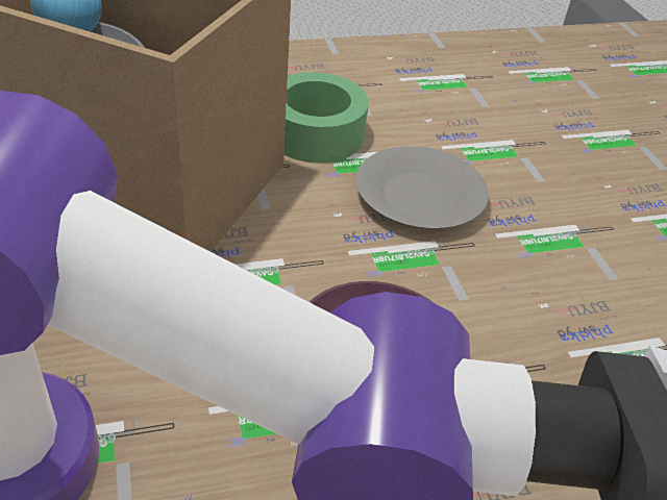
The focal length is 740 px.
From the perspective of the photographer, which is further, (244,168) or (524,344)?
(244,168)

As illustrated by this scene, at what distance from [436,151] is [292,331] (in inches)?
19.99

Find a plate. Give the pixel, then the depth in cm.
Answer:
(422, 186), 80.0 cm

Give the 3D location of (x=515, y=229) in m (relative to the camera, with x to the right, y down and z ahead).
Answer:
(0.187, -0.021, 0.766)

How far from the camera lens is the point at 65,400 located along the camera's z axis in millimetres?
526

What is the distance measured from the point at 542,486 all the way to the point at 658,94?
0.65 m

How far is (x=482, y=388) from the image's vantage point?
1.247ft

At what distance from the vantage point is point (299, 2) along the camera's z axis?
2.74 meters

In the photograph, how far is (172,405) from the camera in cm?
57.2

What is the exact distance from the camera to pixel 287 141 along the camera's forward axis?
0.81 meters

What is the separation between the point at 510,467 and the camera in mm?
373

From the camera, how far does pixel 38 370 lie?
0.46 metres

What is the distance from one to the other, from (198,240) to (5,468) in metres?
0.27

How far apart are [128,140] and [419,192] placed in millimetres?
327

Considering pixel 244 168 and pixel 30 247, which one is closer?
pixel 30 247

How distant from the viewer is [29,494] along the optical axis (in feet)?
1.55

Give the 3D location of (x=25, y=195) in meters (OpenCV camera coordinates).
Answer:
(-0.138, -0.025, 0.326)
